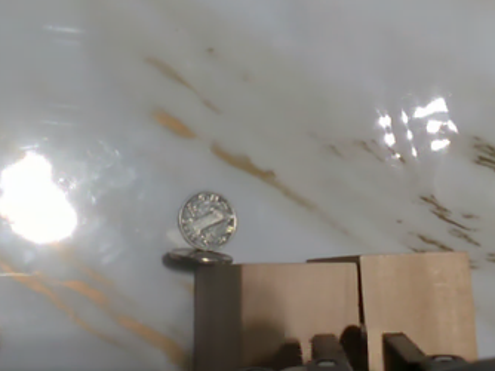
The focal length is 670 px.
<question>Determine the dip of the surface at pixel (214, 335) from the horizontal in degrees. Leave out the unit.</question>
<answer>87</answer>
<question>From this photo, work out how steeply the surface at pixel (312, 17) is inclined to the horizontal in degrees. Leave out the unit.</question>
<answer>0</answer>
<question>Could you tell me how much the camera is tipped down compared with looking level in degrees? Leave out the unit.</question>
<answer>68</answer>
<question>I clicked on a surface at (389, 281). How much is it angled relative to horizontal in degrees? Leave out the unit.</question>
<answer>1</answer>
